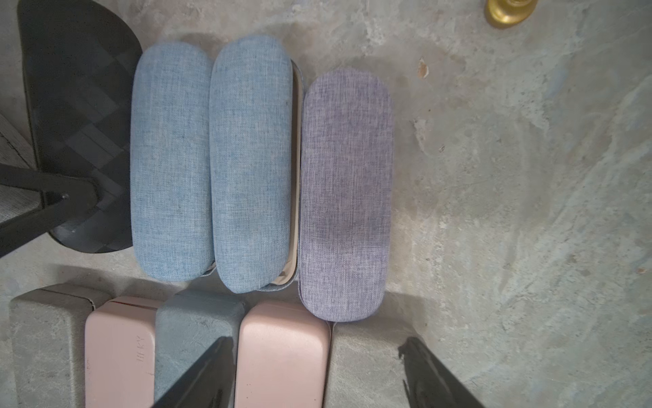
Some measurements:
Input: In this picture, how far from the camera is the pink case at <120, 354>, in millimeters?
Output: roughly 188 millimeters
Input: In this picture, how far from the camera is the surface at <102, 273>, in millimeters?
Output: roughly 224 millimeters
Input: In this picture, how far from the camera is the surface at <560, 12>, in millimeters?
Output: roughly 152 millimeters
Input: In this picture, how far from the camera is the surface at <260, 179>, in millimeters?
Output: roughly 154 millimeters
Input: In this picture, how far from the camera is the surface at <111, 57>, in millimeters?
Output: roughly 156 millimeters
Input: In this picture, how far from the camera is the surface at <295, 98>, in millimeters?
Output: roughly 153 millimeters
